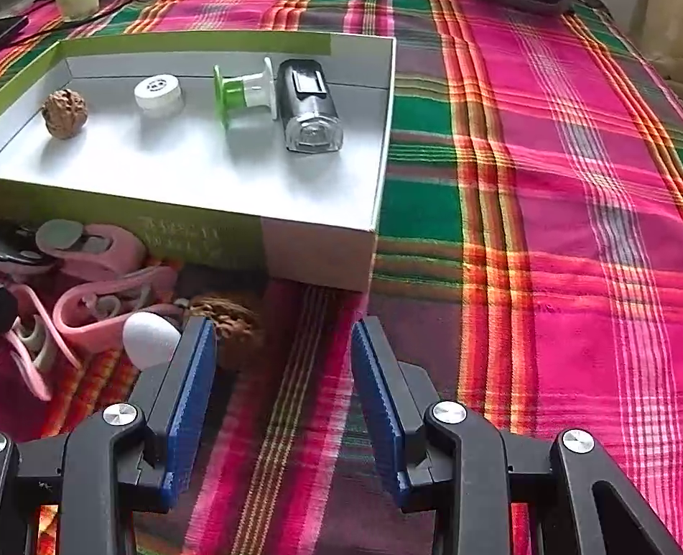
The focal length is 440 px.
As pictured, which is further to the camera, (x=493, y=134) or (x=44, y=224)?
(x=493, y=134)

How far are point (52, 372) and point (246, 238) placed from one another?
92 millimetres

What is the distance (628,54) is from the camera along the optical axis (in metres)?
0.318

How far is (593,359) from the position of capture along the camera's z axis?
15.2 centimetres

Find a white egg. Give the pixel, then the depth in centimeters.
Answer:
(151, 338), 13.1 centimeters

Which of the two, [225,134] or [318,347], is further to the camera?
[225,134]

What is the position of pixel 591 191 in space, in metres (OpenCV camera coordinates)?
(0.132, -0.039, 0.201)

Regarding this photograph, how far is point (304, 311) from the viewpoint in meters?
0.165

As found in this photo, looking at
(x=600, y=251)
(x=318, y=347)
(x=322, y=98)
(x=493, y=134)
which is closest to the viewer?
(x=318, y=347)

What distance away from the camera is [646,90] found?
0.913 feet

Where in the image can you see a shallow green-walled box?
(167, 231)

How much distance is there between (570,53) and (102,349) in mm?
387

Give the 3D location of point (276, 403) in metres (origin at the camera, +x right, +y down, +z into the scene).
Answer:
(-0.021, 0.043, 0.144)

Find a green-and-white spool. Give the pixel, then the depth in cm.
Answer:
[243,91], 20.9 cm

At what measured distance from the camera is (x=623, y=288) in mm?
170

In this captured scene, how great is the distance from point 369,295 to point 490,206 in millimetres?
76

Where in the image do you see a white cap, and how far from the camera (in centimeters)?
(159, 95), 21.3 centimeters

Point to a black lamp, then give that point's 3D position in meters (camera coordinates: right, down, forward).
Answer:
[307,105], at (-0.015, -0.083, 0.202)

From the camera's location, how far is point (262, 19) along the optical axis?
306mm

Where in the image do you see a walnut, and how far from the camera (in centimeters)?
[64, 113], 20.3 centimeters

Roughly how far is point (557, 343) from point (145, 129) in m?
0.234

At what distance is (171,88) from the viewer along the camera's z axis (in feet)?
0.712

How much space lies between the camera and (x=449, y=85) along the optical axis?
25.6 centimetres
